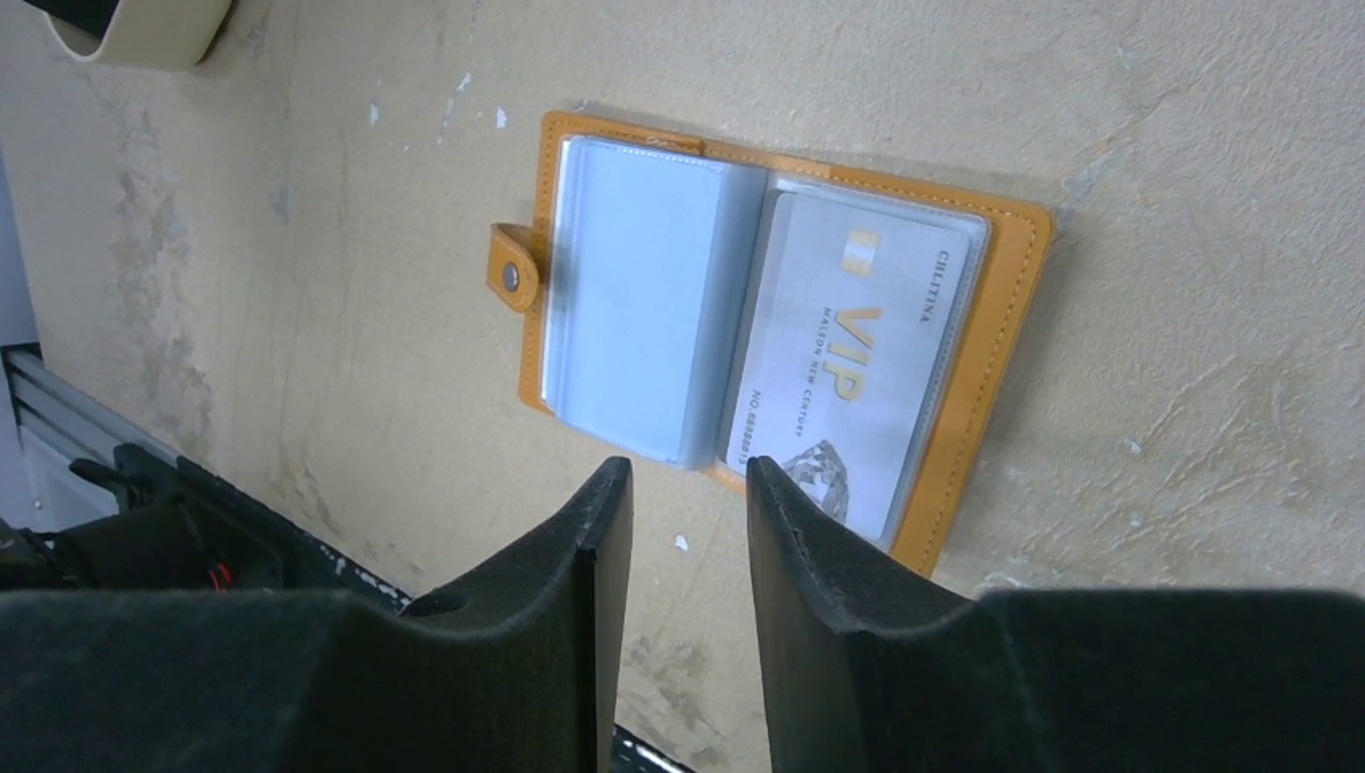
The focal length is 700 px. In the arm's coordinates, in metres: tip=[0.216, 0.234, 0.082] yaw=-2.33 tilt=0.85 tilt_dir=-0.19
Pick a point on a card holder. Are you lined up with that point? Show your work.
Card holder: at (726, 272)
Spot straight below the gripper: (801, 413)
Error right in the image ≈ -0.023 m
Error up in the image ≈ 0.039 m
Image right, in the arm's axes = (cos(yaw), sin(yaw)) = (cos(-2.33), sin(-2.33)) = (-0.688, -0.725)
Image up, in the arm's axes = (-sin(yaw), cos(yaw)) = (0.725, -0.688)
Move = error right × image right + error up × image up = -0.023 × (-0.688, -0.725) + 0.039 × (0.725, -0.688) = (0.044, -0.010) m
New position = tip + move = (0.216, 0.234) + (0.044, -0.010) = (0.260, 0.224) m
Length of the move = √(0.044² + (-0.010)²) = 0.045 m
Lined up (within 0.02 m)? 0.045 ≥ 0.02, so no
